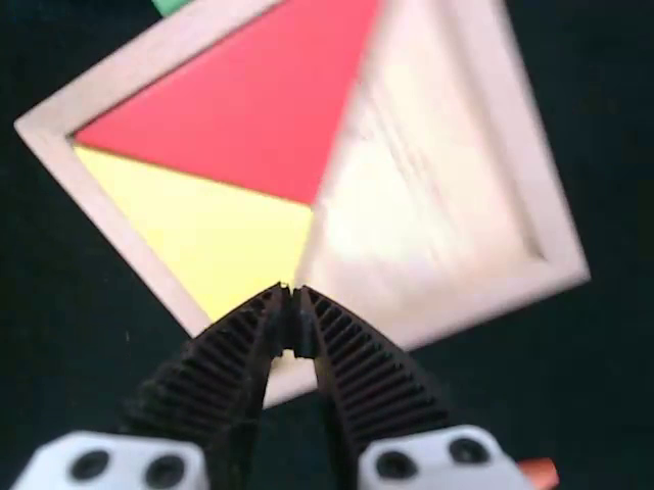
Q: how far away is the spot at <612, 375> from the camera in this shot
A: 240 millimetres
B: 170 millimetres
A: B: 170 millimetres
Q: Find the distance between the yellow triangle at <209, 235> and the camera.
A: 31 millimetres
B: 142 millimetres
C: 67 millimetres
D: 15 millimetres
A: B: 142 millimetres
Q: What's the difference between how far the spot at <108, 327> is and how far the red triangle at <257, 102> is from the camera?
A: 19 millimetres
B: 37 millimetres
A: B: 37 millimetres
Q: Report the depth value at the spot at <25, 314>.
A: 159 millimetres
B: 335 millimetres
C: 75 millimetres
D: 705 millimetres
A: A: 159 millimetres
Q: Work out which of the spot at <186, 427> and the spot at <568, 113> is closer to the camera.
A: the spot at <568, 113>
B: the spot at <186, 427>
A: B: the spot at <186, 427>
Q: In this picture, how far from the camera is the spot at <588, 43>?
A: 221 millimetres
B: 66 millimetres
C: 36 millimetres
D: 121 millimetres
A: D: 121 millimetres
